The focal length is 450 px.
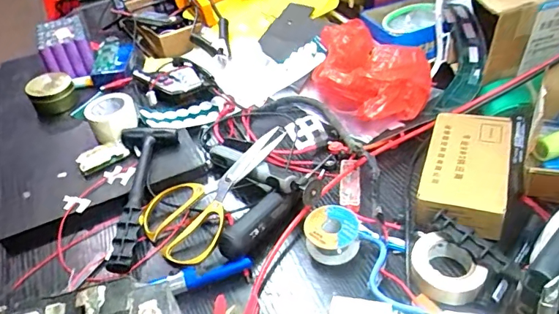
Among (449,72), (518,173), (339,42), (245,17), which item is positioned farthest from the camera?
(245,17)

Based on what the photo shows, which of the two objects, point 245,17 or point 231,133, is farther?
point 245,17

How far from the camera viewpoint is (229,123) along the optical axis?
0.627 meters

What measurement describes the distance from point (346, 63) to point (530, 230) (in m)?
0.282

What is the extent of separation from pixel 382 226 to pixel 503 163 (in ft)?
0.474

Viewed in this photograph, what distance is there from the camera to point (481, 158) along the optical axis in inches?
18.89

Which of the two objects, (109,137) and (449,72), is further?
(449,72)

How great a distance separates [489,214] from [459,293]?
84 mm

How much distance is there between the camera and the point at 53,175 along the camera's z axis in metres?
0.565

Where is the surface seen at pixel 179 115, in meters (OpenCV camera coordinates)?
(-0.142, -0.060, 0.641)

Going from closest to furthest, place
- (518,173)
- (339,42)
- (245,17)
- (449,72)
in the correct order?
1. (518,173)
2. (339,42)
3. (449,72)
4. (245,17)

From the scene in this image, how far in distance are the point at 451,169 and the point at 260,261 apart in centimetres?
22.1

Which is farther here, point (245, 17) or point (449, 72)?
point (245, 17)

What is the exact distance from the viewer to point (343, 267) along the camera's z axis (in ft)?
1.487

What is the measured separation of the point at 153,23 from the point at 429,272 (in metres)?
0.643

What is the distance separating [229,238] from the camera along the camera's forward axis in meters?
0.438

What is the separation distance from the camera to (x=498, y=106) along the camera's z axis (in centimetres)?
56.8

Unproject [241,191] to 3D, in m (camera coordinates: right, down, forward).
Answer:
(-0.045, 0.041, 0.535)

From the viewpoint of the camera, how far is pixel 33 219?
1.702ft

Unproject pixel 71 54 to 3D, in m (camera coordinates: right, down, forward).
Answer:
(-0.334, -0.165, 0.725)

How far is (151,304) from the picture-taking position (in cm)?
30.7

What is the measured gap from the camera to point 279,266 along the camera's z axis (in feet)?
1.495

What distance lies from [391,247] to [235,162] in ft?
0.650
